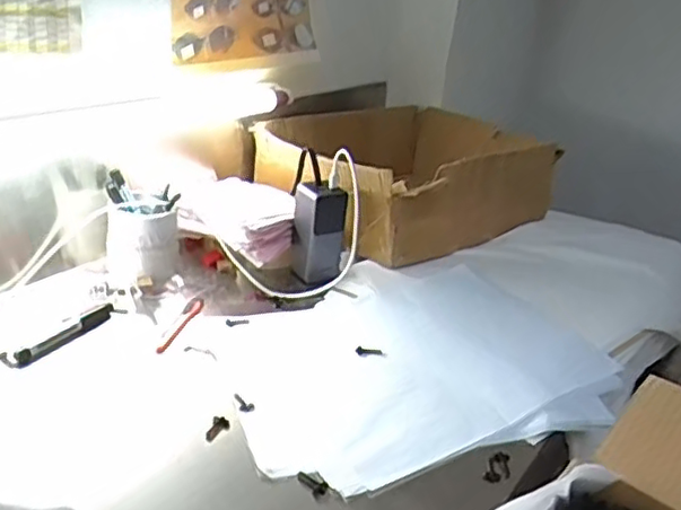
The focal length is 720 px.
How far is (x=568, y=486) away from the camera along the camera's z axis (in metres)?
0.600

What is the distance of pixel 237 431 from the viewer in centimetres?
65.7

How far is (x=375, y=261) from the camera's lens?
3.304 feet

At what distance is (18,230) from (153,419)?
364 mm

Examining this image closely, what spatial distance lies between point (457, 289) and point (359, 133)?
1.711 feet

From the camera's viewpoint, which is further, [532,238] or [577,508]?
[532,238]

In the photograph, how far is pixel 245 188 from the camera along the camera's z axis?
3.448 ft

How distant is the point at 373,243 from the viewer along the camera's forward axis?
1.005 meters

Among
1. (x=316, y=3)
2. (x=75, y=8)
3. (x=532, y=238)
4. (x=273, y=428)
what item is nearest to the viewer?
(x=273, y=428)

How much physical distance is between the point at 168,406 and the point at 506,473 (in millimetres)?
326

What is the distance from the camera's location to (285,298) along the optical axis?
36.30 inches

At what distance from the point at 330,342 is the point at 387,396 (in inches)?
4.25

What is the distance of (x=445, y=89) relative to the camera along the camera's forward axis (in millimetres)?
1400

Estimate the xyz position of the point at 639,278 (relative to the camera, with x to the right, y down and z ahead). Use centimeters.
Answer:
(45.1, 3.5, 108.4)

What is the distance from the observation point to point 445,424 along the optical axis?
28.48 inches

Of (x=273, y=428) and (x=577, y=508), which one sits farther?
(x=273, y=428)

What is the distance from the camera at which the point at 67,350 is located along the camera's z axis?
0.761m

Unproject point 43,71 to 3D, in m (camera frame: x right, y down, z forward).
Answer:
(-0.329, -0.203, 0.798)

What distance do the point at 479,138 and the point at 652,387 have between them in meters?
0.712

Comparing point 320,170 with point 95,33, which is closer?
point 95,33

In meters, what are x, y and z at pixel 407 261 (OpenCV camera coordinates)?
(0.094, 0.009, 1.018)

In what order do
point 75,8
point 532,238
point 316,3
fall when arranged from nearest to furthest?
point 75,8, point 532,238, point 316,3

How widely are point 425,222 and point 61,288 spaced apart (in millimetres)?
492
